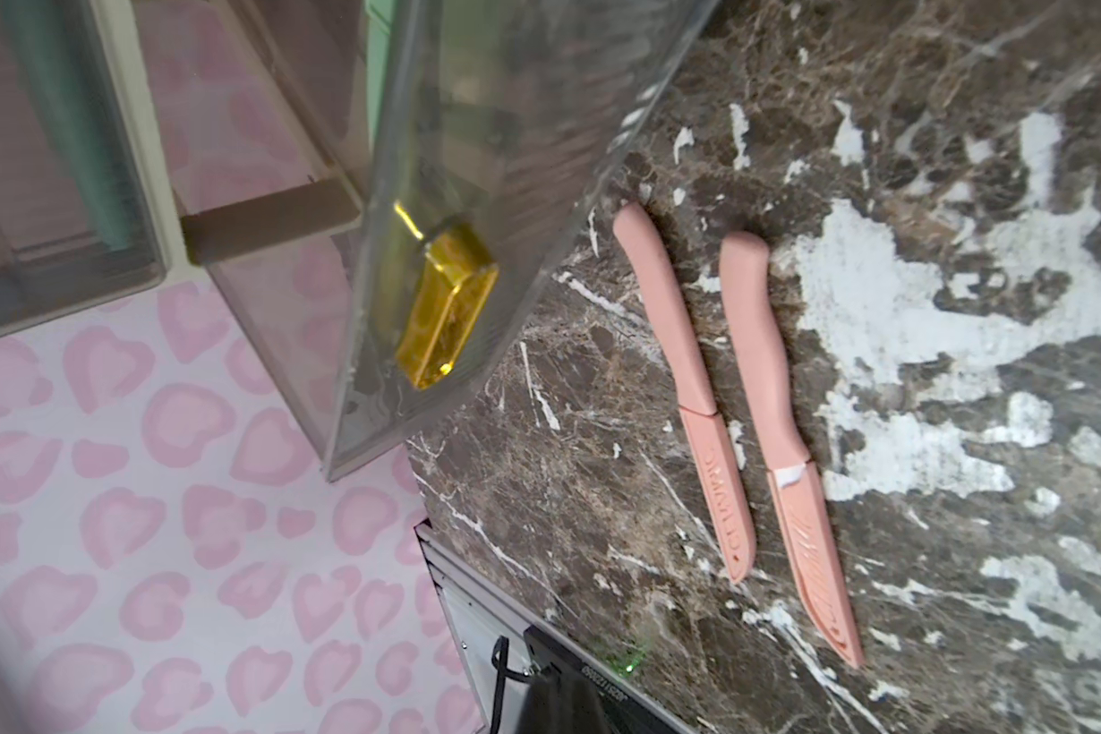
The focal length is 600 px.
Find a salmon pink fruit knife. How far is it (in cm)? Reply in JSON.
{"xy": [642, 243], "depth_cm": 24.3}
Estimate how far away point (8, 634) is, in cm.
48.5
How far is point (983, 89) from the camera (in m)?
0.150
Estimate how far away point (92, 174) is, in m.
0.165
